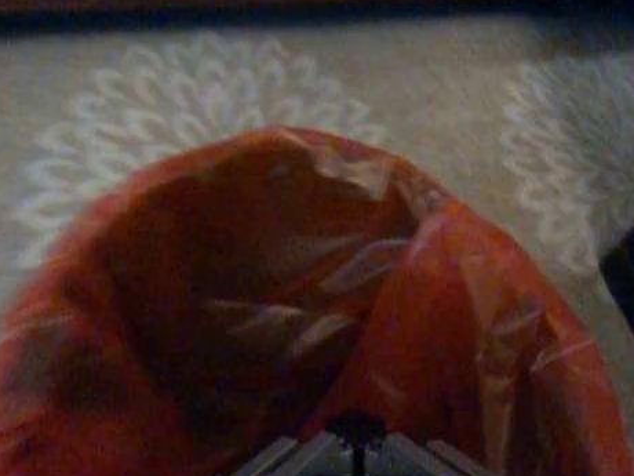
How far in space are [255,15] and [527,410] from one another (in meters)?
0.633

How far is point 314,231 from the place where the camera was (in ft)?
0.762

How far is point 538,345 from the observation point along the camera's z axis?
18.6 cm

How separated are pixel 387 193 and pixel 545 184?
0.492 m

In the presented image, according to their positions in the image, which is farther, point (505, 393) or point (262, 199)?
point (262, 199)

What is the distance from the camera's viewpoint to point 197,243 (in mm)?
221

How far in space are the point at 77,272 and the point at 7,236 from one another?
0.378 m

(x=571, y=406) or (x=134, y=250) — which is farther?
(x=134, y=250)

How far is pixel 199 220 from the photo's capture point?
21.7 cm

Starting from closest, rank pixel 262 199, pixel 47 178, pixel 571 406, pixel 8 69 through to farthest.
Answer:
pixel 571 406, pixel 262 199, pixel 47 178, pixel 8 69

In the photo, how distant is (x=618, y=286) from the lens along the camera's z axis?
53.8 cm

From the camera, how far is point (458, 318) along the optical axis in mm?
210

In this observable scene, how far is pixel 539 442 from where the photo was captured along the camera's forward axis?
18.0cm

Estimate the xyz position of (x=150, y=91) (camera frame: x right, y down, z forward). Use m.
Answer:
(-0.216, -0.142, 0.605)

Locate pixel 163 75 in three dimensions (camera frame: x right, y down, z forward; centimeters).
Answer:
(-20.6, -16.3, 62.3)

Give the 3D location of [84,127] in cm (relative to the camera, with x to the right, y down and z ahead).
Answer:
(-28.1, -9.9, 55.9)

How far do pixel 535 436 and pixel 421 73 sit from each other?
0.581m

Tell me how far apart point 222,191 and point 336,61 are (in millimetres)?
509

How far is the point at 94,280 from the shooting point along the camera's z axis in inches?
7.05

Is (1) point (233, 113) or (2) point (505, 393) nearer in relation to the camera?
(2) point (505, 393)

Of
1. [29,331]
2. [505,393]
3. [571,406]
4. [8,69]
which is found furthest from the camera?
[8,69]

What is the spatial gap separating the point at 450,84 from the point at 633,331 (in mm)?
361

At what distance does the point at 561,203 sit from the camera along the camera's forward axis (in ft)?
1.993
